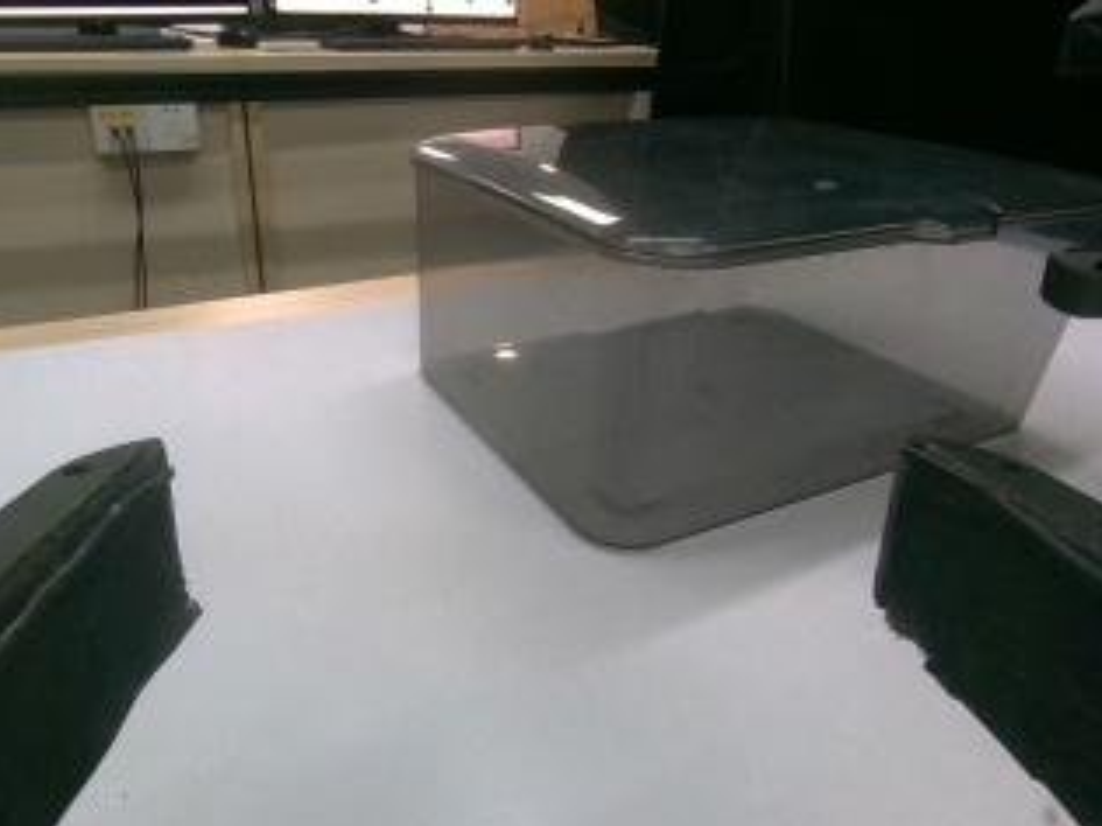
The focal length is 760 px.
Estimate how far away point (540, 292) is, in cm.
24.4
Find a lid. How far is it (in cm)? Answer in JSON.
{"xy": [701, 194], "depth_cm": 23.5}
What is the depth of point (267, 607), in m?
0.223
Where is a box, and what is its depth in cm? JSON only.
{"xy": [732, 292], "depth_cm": 20.8}
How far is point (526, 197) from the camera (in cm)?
23.9
